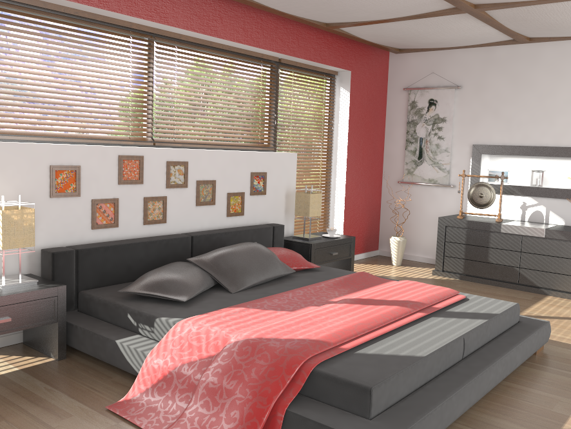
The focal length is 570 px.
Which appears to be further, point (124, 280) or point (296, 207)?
point (296, 207)

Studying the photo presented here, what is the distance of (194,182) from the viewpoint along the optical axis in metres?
4.46

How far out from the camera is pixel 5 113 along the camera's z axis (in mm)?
3595

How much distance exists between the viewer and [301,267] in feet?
14.2

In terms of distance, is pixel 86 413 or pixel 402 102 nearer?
pixel 86 413

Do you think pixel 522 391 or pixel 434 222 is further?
pixel 434 222

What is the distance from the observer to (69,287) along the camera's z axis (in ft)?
11.6

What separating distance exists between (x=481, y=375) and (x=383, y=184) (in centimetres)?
427

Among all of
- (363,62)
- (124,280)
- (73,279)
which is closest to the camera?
(73,279)

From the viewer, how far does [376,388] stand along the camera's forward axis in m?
2.27

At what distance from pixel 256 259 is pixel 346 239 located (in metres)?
1.64

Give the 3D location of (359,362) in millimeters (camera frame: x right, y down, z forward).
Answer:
(323, 649, 2502)

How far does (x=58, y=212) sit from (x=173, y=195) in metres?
0.91

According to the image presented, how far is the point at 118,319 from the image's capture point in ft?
10.8

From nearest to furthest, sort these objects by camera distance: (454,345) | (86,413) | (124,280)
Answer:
(86,413) < (454,345) < (124,280)

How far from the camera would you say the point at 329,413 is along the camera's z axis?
89.9 inches

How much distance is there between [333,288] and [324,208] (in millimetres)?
2676

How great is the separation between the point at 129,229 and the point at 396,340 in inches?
82.9

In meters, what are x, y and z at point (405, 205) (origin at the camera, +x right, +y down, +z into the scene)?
(1.41, -0.11, 6.70)

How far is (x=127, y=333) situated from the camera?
10.4ft

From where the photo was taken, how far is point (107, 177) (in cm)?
386

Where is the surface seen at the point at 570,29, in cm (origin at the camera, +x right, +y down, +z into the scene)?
(237, -154, 468)

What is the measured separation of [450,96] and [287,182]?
89.0 inches
